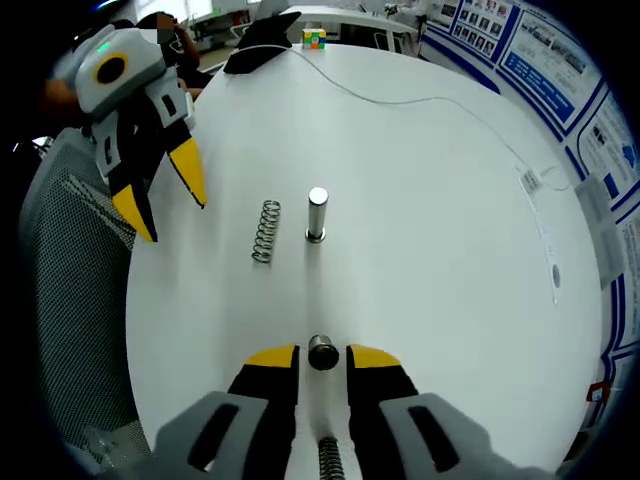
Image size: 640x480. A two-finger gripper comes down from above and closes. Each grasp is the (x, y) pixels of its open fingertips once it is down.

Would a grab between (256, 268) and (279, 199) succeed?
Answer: Yes

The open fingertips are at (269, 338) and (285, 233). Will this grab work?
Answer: No

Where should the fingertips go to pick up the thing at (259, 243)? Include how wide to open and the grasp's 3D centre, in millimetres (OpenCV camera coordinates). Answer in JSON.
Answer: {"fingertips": [[253, 274], [275, 194]], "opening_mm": 75, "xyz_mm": [-50, -13, 173]}

